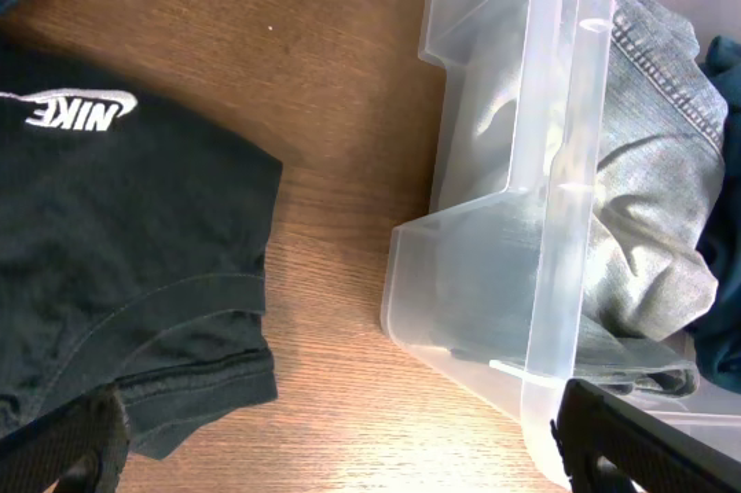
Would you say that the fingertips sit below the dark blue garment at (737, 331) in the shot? Yes.
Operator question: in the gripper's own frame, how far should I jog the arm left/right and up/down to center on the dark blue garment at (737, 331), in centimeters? Move 25.2cm to the right and 10.2cm down.
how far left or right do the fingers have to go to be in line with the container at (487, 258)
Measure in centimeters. 5.8cm to the right or so.
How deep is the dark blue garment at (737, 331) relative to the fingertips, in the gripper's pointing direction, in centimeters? 16.3cm ahead.
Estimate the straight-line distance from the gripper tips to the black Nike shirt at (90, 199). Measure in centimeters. Looks like 14.0cm.
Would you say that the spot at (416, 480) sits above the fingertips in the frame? No.
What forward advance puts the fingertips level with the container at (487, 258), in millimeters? The container at (487, 258): 93mm.
